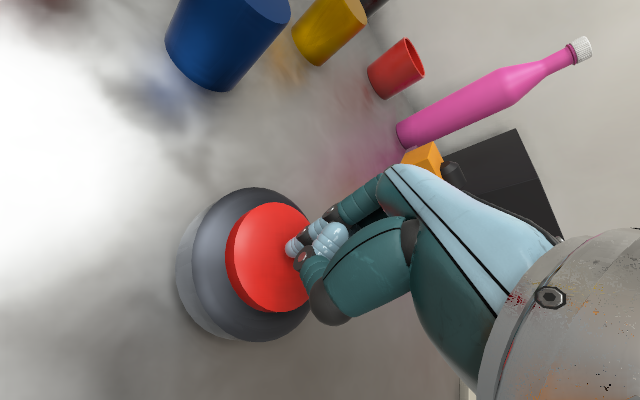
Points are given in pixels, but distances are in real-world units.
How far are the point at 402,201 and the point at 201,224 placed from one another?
0.362 ft

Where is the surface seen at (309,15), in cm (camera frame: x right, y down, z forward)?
(-1.4, -24.3, 32.9)

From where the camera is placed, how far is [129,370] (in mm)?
132

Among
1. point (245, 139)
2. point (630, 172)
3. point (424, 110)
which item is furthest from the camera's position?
point (630, 172)

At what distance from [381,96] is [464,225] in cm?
52.2

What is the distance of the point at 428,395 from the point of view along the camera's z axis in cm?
32.6

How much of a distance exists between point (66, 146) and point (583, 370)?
0.214 meters

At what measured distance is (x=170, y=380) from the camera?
142 millimetres

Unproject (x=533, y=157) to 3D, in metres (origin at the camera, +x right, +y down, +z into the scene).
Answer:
(0.542, -0.108, 0.632)

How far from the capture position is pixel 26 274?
0.116 m

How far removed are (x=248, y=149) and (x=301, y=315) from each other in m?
0.152

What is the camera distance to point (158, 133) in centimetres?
17.9

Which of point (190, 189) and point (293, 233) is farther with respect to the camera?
point (190, 189)

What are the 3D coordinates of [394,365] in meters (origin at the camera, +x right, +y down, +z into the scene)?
(0.088, 0.195, 0.294)

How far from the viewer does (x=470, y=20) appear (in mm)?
553

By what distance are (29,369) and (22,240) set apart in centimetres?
5.8

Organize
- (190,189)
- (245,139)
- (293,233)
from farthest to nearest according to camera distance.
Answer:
(245,139), (190,189), (293,233)

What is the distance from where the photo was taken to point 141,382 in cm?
13.4

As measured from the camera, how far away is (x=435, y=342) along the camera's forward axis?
2.49 inches

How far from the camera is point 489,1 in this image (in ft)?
1.723

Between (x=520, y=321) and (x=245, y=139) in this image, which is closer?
(x=520, y=321)

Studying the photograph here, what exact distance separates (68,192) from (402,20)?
723 millimetres

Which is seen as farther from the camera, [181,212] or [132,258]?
[181,212]
